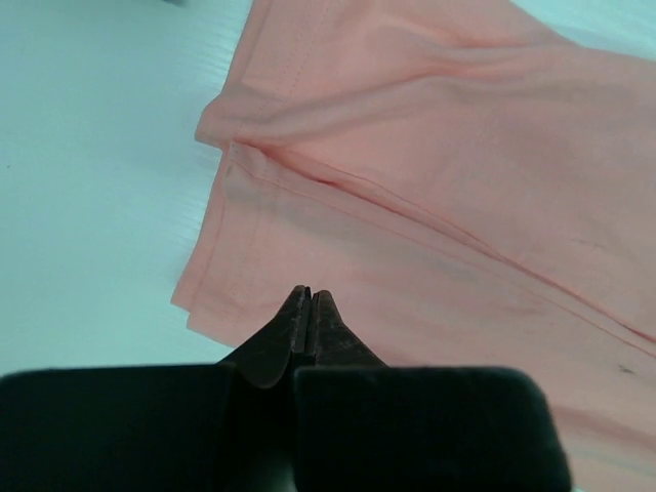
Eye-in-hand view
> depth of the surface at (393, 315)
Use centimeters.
Approximately 22.2cm.
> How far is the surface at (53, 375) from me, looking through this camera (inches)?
Approximately 1.3in.
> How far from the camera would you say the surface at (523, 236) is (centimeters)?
Approximately 20.1cm.
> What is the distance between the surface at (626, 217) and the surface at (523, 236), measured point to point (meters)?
Approximately 0.048m.
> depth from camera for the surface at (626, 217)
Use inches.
Approximately 7.5in.
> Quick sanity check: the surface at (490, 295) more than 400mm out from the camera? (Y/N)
N.
